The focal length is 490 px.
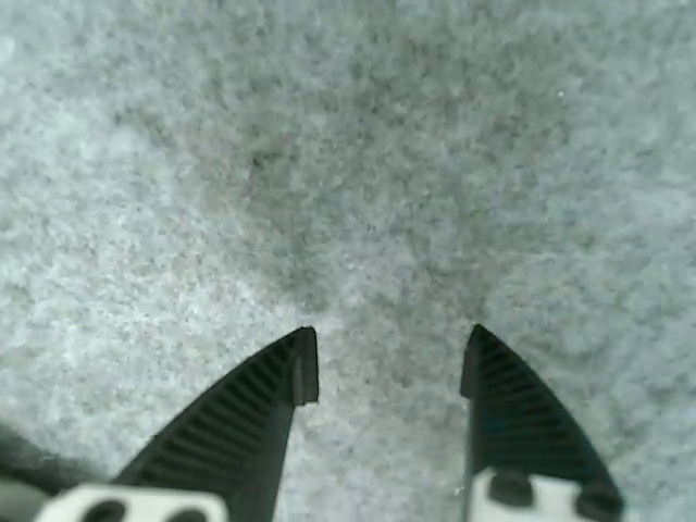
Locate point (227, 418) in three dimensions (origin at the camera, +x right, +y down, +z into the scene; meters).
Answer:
(-0.020, 0.030, 0.093)

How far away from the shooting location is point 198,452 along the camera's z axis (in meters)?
0.09

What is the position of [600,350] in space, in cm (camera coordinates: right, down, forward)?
(7.9, 2.8, 15.0)

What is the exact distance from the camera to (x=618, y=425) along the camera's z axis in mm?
166

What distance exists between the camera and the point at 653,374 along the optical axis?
15.5 centimetres

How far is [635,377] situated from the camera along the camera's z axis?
0.508ft

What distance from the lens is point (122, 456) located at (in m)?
0.16

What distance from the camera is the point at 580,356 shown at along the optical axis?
15.1cm

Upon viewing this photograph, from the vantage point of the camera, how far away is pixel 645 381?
156mm

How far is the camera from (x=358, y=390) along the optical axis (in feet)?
0.51

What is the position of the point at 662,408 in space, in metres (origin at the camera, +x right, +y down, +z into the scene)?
(0.107, 0.050, 0.162)

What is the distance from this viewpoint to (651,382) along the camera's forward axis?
0.512 ft
